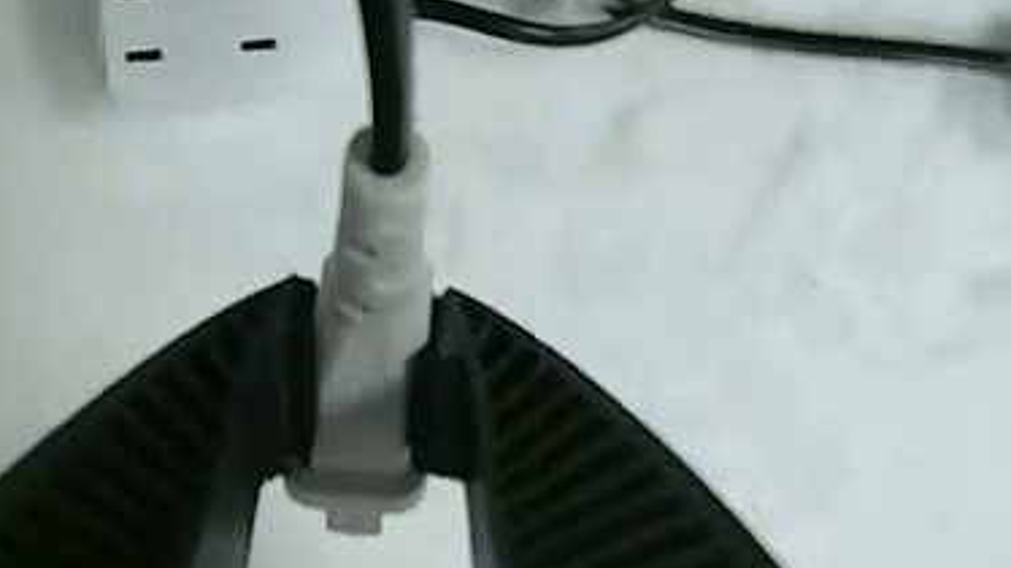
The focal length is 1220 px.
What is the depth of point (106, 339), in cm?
24.6
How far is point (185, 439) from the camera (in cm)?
10.6
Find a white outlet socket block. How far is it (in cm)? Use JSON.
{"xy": [217, 20], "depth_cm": 24.0}
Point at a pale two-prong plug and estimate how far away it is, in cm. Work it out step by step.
Pixel: (368, 331)
Endpoints: (315, 325), (425, 338)
Size in pixels = sqrt((425 - 315)^2 + (338 - 325)^2) = 111 px
True size ≈ 1.2 cm
Depth = focal length * true size / size in pixels = 1220 * 1.2 / 111 = 13.2 cm
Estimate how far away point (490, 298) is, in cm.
25.1
